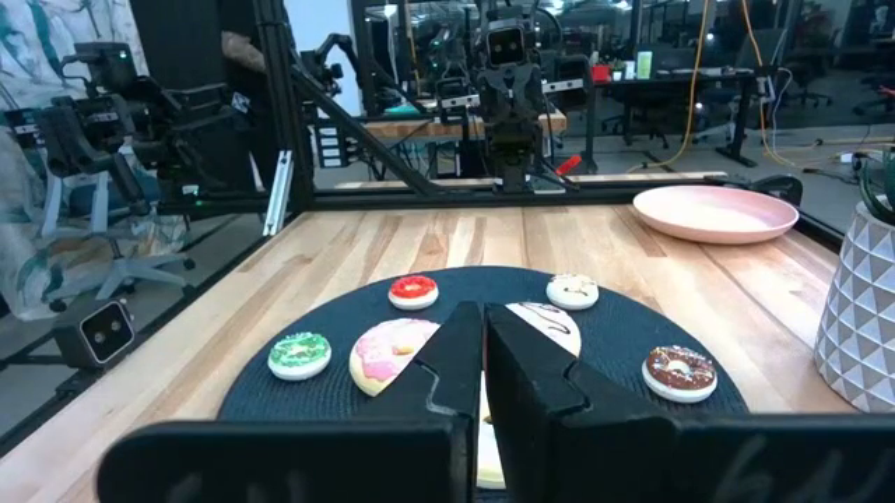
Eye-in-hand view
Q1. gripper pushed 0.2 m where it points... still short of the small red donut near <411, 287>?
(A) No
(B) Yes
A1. B

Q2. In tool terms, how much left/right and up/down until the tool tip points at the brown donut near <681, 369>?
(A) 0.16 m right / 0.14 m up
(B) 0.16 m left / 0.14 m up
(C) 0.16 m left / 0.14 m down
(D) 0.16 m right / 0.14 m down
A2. D

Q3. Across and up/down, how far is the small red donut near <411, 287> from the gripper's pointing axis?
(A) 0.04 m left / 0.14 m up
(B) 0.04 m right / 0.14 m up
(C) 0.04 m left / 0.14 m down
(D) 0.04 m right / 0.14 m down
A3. C

